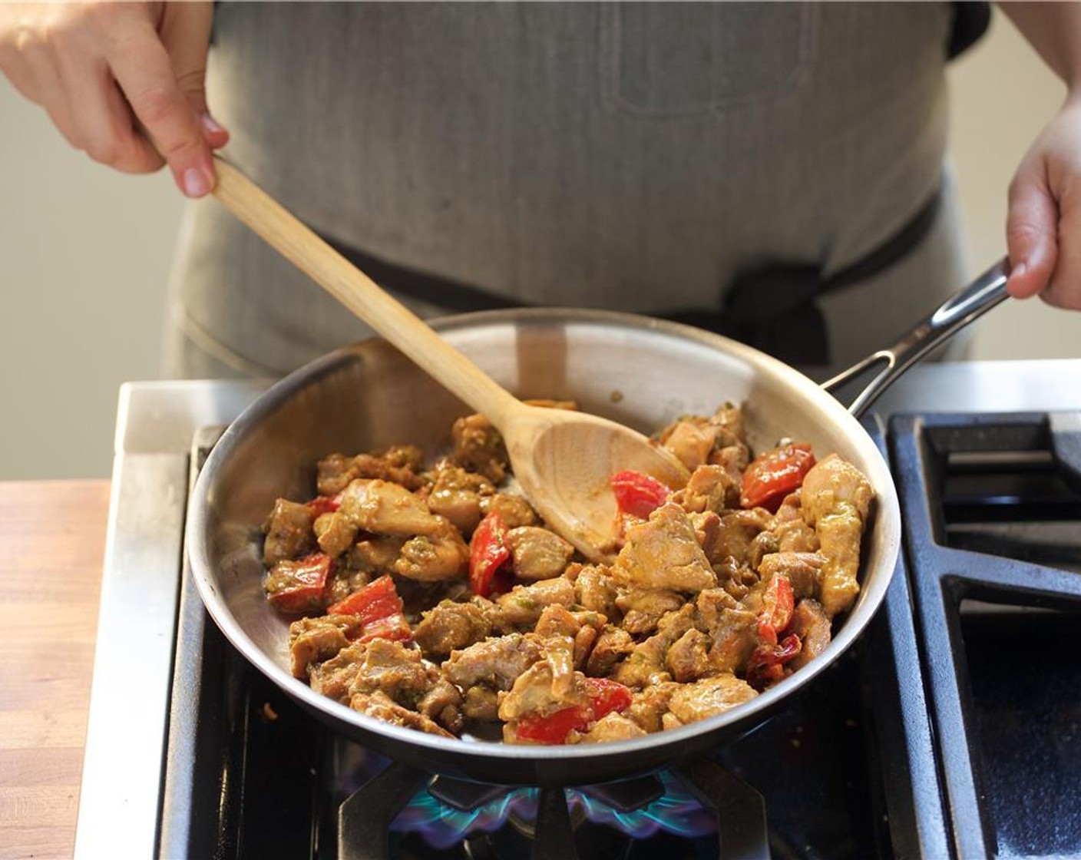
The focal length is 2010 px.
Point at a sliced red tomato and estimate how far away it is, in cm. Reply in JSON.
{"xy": [575, 714], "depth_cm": 76.2}
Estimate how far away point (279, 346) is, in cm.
111.7
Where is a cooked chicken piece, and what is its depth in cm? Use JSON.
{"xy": [837, 526], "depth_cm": 80.9}
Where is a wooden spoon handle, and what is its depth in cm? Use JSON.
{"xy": [361, 294], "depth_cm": 88.4}
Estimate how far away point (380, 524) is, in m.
0.842
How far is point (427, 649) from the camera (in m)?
0.808
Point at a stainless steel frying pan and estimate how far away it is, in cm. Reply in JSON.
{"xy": [531, 369], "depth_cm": 92.6}
